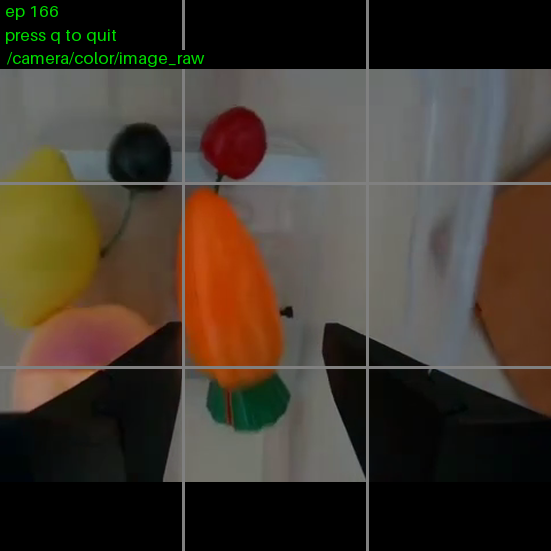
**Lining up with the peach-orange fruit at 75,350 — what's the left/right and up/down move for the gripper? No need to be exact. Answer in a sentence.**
You point straight at the peach-orange fruit at 75,350 after moving 6 cm left and 1 cm down.

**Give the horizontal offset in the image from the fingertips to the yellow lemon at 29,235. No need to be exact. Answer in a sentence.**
The lateral offset of the yellow lemon at 29,235 from the gripper fingertips is 7 cm left.

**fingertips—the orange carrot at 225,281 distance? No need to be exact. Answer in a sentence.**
Distance from the claw tips to the orange carrot at 225,281 is estimated at 2 cm.

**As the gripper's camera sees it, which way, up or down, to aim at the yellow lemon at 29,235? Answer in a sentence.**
For pointing at the yellow lemon at 29,235, the required shift in the wrist image is up.

